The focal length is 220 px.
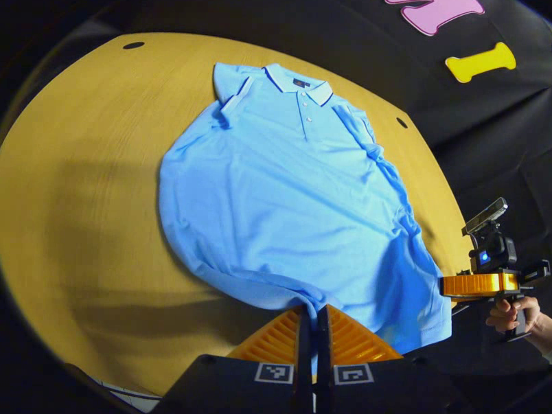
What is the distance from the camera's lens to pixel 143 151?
20.7 centimetres

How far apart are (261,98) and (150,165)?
228 mm

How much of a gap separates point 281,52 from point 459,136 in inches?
31.51

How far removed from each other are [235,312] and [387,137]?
21.18 inches

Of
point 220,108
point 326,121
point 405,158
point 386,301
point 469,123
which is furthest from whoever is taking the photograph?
point 469,123

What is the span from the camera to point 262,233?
21.5 centimetres

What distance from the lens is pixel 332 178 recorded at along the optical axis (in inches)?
11.61

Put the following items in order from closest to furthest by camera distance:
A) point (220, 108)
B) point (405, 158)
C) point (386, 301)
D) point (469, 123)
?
1. point (386, 301)
2. point (220, 108)
3. point (405, 158)
4. point (469, 123)

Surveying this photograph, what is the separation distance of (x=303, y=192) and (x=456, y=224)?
1.688ft

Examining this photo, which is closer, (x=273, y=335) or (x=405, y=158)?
(x=273, y=335)

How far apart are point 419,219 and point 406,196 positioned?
0.076 meters

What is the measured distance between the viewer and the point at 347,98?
0.492m

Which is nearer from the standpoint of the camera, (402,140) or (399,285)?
(399,285)

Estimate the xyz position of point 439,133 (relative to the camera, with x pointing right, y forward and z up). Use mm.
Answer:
(709, 725, 385)

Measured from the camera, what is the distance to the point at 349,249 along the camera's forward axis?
0.247 m

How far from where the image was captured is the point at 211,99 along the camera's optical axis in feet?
0.938

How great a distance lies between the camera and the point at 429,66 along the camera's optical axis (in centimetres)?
41.0

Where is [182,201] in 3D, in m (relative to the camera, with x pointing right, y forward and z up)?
(-0.091, 0.198, 0.006)

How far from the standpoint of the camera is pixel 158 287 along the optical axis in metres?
0.155

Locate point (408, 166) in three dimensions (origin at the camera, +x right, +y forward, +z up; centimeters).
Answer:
(32.1, 45.8, 11.6)

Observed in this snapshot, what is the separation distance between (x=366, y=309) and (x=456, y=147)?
0.869m

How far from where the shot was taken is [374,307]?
8.36 inches

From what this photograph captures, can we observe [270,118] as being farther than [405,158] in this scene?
No
